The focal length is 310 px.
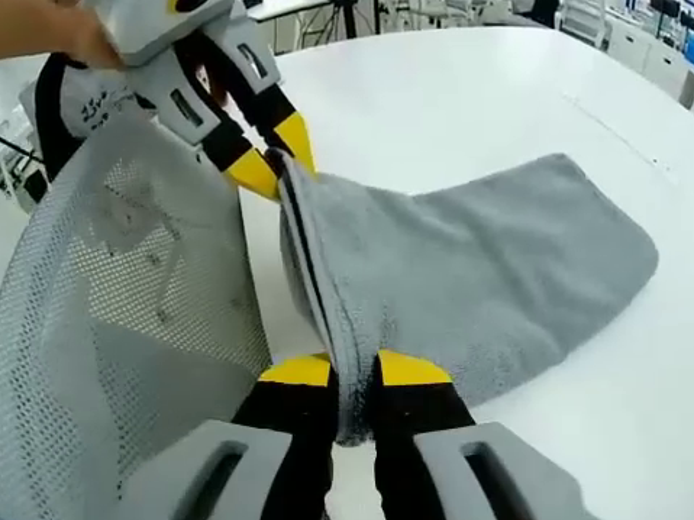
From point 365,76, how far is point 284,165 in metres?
0.427

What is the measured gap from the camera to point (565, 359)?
7.42 inches

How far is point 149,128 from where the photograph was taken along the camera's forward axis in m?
0.218

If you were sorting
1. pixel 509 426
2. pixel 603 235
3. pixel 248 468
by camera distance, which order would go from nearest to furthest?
pixel 248 468 < pixel 509 426 < pixel 603 235

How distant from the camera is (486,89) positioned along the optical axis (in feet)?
1.406

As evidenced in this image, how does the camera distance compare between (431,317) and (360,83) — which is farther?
(360,83)

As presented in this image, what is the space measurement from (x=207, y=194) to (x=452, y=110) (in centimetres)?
35.6

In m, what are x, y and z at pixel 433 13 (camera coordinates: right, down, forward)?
(0.890, -2.394, 2.187)

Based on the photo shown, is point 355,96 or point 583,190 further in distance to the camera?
point 355,96

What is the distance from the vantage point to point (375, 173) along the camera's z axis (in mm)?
329

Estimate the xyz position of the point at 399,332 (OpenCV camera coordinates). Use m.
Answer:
(0.038, 0.054, 0.217)

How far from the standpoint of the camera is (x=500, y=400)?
0.605 ft

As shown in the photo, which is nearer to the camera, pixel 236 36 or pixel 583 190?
pixel 236 36

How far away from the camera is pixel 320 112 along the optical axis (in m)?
0.423

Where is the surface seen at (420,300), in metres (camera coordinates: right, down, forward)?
(0.057, 0.032, 0.230)

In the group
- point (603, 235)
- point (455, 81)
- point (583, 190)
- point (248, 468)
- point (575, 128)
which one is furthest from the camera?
point (455, 81)

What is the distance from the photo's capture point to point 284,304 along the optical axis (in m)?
0.252

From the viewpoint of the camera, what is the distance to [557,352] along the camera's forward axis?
189 mm

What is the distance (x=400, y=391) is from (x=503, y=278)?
0.603ft

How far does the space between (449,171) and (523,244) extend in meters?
0.122

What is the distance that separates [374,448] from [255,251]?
0.204 metres

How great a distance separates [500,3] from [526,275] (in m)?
3.716

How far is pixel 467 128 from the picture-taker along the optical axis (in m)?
0.364
